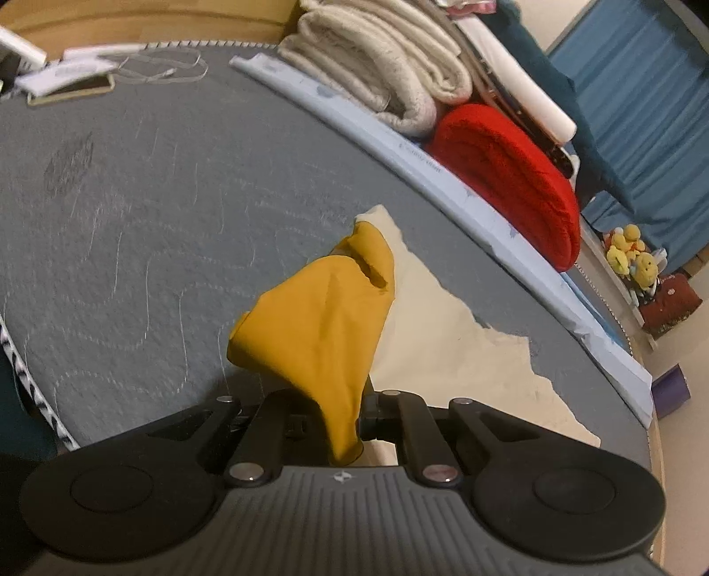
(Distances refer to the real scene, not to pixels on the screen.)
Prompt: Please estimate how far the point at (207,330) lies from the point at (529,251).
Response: roughly 84.3 cm

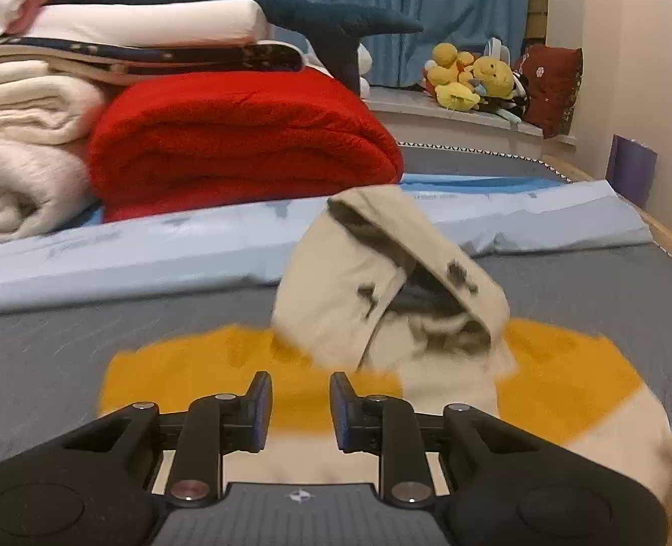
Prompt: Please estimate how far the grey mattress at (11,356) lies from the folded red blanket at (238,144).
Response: roughly 46.4 cm

